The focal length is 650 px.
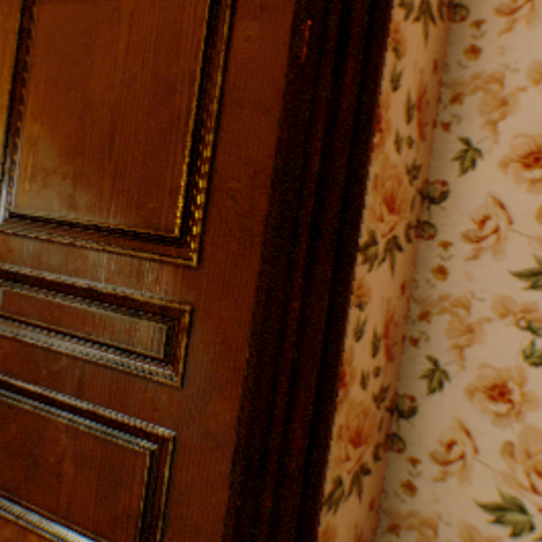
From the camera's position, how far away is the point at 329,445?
2011 mm

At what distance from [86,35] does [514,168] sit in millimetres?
1534

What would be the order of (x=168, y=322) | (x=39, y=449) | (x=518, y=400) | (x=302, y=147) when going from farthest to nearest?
(x=518, y=400) > (x=39, y=449) > (x=168, y=322) > (x=302, y=147)

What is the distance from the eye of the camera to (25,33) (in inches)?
85.8

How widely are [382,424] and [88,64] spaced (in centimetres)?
166

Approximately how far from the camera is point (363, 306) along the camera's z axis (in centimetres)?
223

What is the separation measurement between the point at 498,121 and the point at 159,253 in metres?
1.31

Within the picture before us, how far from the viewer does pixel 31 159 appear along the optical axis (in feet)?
7.06

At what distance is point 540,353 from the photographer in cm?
237

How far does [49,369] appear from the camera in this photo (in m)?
2.14

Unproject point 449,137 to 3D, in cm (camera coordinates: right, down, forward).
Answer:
(63, -50, 252)

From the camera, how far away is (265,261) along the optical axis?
1.87m

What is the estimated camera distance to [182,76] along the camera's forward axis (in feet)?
6.29

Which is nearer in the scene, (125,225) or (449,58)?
(125,225)

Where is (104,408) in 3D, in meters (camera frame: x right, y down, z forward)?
(-0.54, 0.43, 2.05)

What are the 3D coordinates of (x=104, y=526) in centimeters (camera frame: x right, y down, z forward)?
(-53, 80, 204)

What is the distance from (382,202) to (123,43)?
3.25 ft

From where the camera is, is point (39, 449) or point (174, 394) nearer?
point (174, 394)

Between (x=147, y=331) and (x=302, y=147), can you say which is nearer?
(x=302, y=147)

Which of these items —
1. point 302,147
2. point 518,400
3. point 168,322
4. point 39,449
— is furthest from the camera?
point 518,400

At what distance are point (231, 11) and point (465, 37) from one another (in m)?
1.04

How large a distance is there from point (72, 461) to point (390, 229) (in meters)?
1.32

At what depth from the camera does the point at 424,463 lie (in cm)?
256
